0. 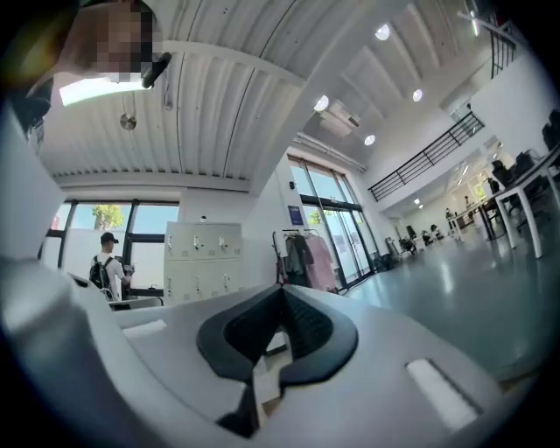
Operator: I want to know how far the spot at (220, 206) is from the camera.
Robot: 6.9 ft.
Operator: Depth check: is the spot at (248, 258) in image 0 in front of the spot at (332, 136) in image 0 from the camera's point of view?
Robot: Yes.
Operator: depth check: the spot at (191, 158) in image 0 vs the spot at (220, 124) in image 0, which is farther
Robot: The spot at (191, 158) in image 0.
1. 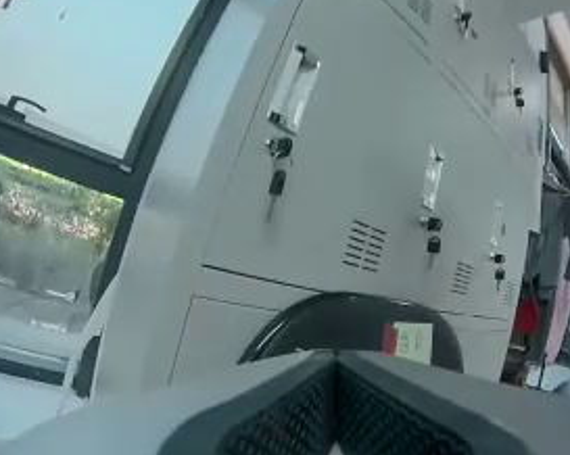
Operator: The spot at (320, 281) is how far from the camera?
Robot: 1.2 ft.
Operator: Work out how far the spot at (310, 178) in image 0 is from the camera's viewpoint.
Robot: 13.9 ft.
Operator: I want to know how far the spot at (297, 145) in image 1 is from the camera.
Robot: 1.1 ft.
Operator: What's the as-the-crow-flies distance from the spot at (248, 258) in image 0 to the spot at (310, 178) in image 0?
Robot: 10.8 ft.
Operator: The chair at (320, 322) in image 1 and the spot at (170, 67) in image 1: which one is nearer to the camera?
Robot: The chair at (320, 322) in image 1.
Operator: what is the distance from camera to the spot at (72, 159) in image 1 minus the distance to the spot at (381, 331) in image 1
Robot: 1.4 ft.
